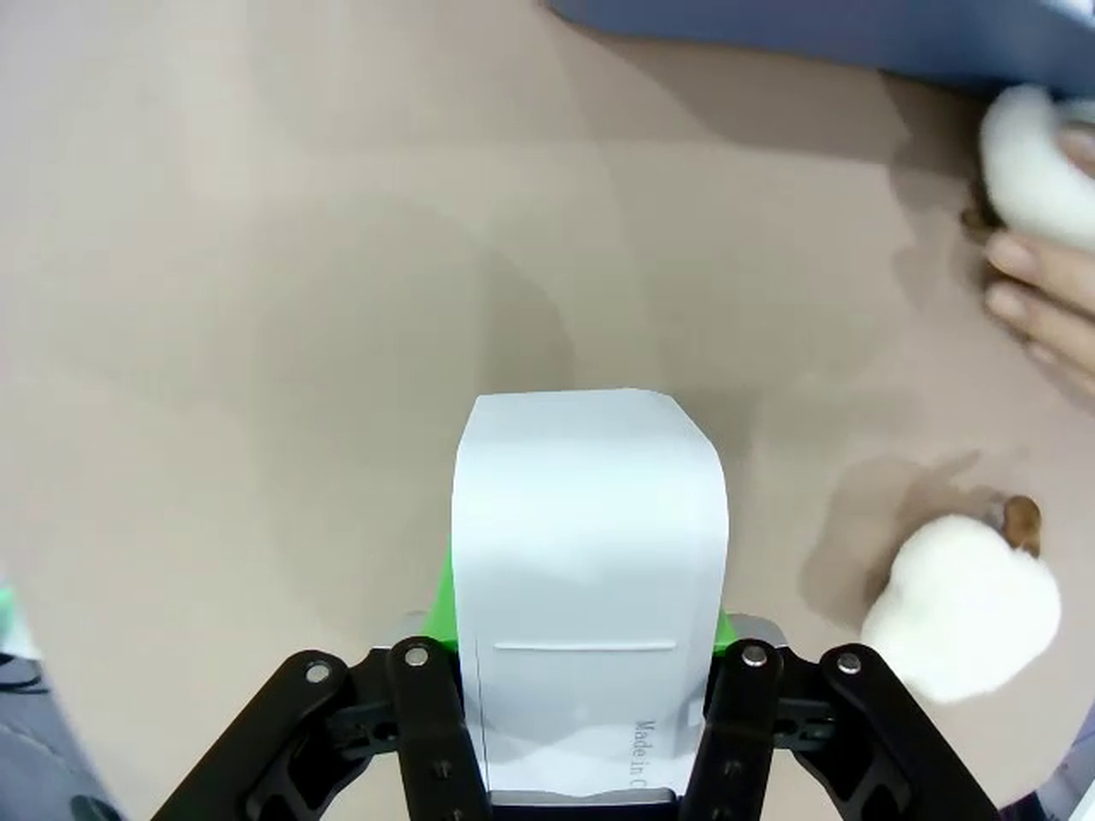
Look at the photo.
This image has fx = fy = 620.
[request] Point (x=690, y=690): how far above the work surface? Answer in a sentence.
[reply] Its height is 9.8 centimetres.
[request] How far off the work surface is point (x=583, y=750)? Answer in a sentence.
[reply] It's 9.7 centimetres up.
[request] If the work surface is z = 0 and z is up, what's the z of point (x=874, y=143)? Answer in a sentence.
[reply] It's 0.0 centimetres up.
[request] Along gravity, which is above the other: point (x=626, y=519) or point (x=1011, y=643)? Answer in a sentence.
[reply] Point (x=626, y=519) is higher.
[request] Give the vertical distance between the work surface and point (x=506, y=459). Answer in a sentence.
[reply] It's 8.7 centimetres up.
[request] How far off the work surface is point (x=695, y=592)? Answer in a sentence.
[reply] Its height is 9.7 centimetres.
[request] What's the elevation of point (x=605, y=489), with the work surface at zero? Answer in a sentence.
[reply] It's 9.2 centimetres up.
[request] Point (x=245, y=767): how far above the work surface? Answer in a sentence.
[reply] Its height is 12.2 centimetres.
